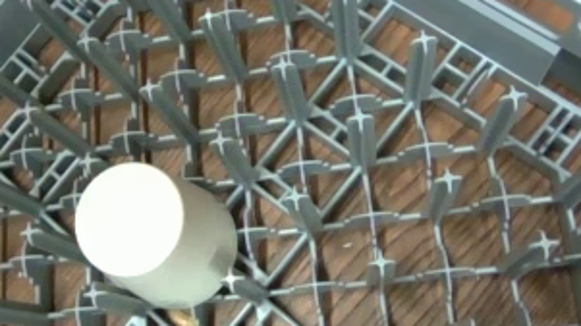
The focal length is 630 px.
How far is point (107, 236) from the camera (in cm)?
30.8
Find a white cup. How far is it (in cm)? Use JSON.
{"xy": [155, 224], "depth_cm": 30.4}
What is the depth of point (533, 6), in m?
0.360
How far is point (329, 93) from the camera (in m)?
0.410
